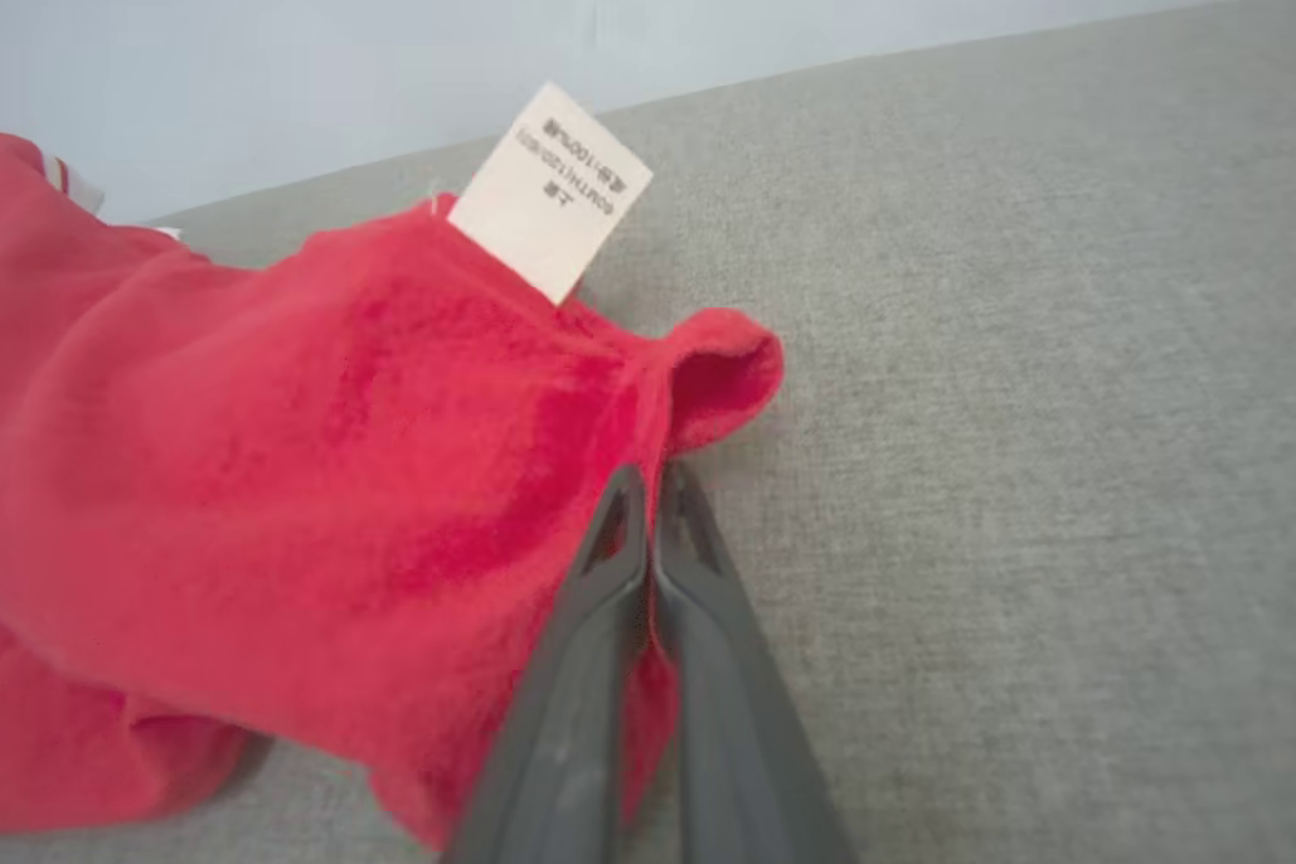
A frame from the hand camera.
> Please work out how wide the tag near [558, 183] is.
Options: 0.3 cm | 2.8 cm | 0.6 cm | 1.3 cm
2.8 cm
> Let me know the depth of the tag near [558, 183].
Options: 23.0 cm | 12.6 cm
12.6 cm
